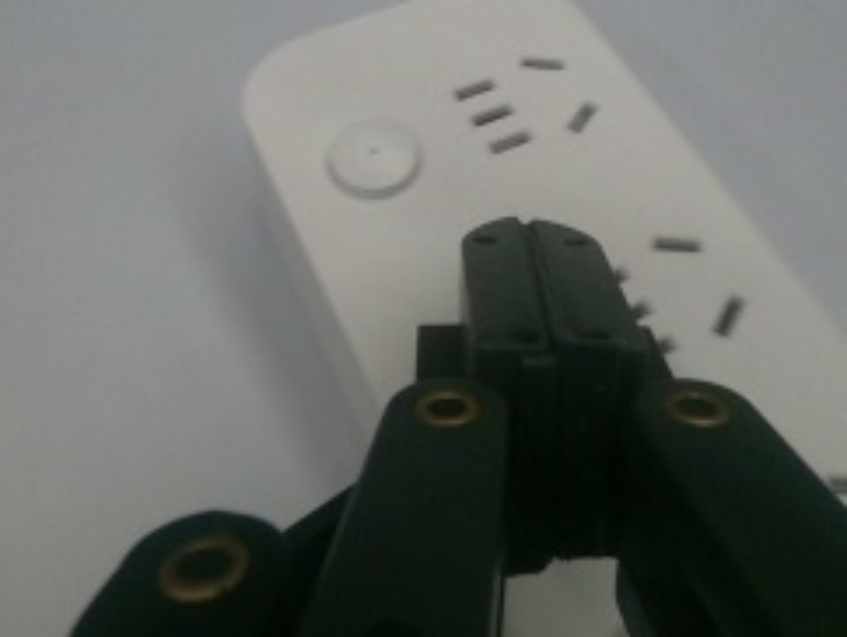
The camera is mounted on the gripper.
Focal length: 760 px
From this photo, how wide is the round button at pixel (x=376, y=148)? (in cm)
1.5 centimetres
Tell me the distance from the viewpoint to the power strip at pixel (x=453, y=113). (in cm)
13.1 centimetres
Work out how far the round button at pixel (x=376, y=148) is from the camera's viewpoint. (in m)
0.125 metres
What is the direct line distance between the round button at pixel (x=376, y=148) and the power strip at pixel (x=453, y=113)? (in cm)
1.6 centimetres
